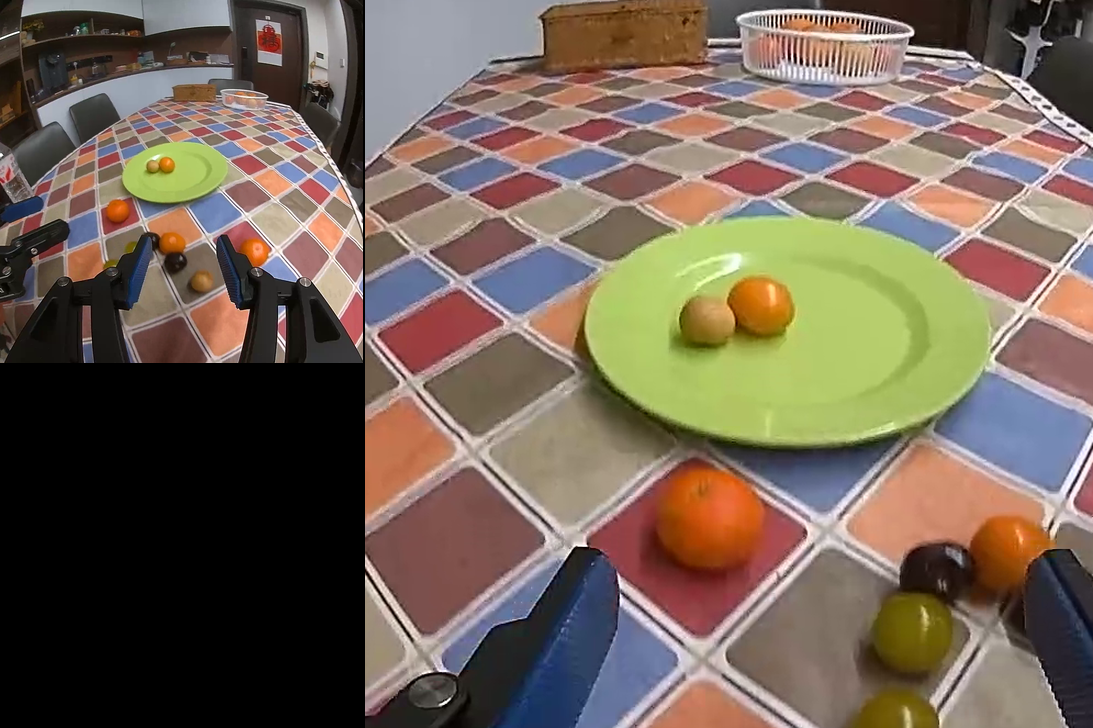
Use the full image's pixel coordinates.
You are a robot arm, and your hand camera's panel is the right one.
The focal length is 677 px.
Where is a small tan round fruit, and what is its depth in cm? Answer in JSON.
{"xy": [708, 319], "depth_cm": 34.8}
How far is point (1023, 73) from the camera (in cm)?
208.0
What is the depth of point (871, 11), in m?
2.268
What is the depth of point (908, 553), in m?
0.242
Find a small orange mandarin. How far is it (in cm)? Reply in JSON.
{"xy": [760, 306], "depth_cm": 35.7}
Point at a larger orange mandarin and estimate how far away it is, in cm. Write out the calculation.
Position in the image: (710, 517)
Opposite edges: (656, 502), (764, 538)
Apparent span = sqrt((764 - 656)^2 + (538 - 502)^2) = 114 px
Physical span: about 4.3 cm
Depth = focal length * physical span / apparent span = 677 * 4.3 / 114 = 25.5 cm
